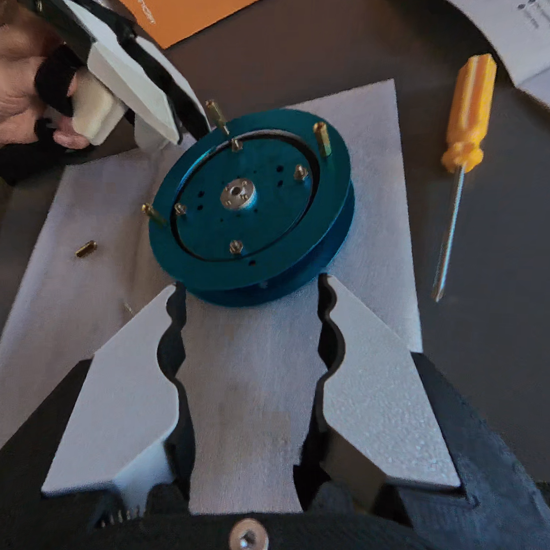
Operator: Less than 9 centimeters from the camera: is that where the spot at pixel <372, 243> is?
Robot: No
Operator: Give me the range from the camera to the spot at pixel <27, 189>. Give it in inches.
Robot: 12.7 inches
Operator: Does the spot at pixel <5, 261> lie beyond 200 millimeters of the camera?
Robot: Yes
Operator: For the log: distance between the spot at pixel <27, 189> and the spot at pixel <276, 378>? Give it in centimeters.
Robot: 32.3 centimeters
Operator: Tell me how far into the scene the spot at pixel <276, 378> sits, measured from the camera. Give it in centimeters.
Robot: 15.9 centimeters
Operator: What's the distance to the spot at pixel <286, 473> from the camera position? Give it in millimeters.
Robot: 137 millimeters
